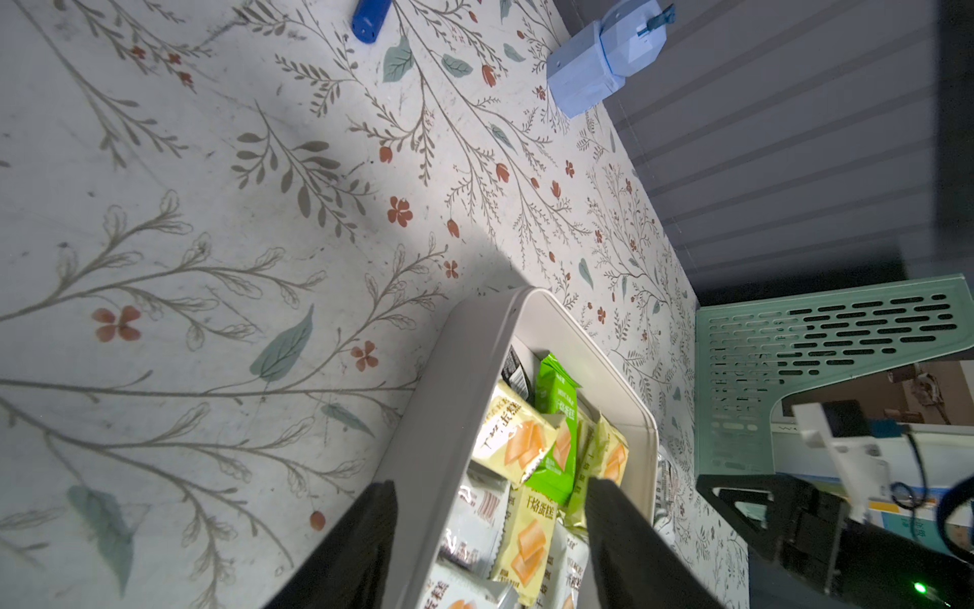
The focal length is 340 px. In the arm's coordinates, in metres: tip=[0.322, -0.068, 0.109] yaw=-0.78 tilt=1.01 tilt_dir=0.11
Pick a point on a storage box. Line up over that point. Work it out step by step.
Storage box: pixel (424, 460)
Going straight down, the gripper lands at: (344, 457)
Gap right in the image ≈ 0.021 m
Gap up in the image ≈ 0.001 m
Image right, in the arm's axes = (cos(yaw), sin(yaw)) = (cos(-0.78), sin(-0.78)) = (0.711, -0.703)
Image up, in the arm's axes = (-sin(yaw), cos(yaw)) = (0.703, 0.711)
Move = gap right * image right + gap up * image up = 0.021 * (0.711, -0.703) + 0.001 * (0.703, 0.711) = (0.016, -0.014) m
Goal = tip + move = (0.322, -0.068) + (0.016, -0.014) = (0.338, -0.082) m
Distance to move = sqrt(0.016^2 + (-0.014)^2) = 0.021 m
Lined up before the move (within 0.02 m)? 0.021 >= 0.02, so no
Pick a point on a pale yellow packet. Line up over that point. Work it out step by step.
Pale yellow packet: pixel (515, 438)
Going straight down, the gripper lands at: (344, 457)
Gap right in the image ≈ 0.083 m
Gap up in the image ≈ 0.004 m
Image right, in the arm's axes = (cos(yaw), sin(yaw)) = (cos(-0.78), sin(-0.78)) = (0.711, -0.703)
Image up, in the arm's axes = (-sin(yaw), cos(yaw)) = (0.703, 0.711)
Move = gap right * image right + gap up * image up = 0.083 * (0.711, -0.703) + 0.004 * (0.703, 0.711) = (0.062, -0.056) m
Goal = tip + move = (0.322, -0.068) + (0.062, -0.056) = (0.384, -0.124) m
Distance to move = sqrt(0.062^2 + (-0.056)^2) = 0.084 m
Lined up before the move (within 0.02 m)? 0.084 >= 0.02, so no
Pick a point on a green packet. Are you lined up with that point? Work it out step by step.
Green packet: pixel (556, 396)
Going straight down, the gripper lands at: (344, 457)
Gap right in the image ≈ 0.137 m
Gap up in the image ≈ 0.026 m
Image right, in the arm's axes = (cos(yaw), sin(yaw)) = (cos(-0.78), sin(-0.78)) = (0.711, -0.703)
Image up, in the arm's axes = (-sin(yaw), cos(yaw)) = (0.703, 0.711)
Move = gap right * image right + gap up * image up = 0.137 * (0.711, -0.703) + 0.026 * (0.703, 0.711) = (0.116, -0.078) m
Goal = tip + move = (0.322, -0.068) + (0.116, -0.078) = (0.438, -0.146) m
Distance to move = sqrt(0.116^2 + (-0.078)^2) = 0.140 m
Lined up (within 0.02 m)? 0.140 >= 0.02, so no
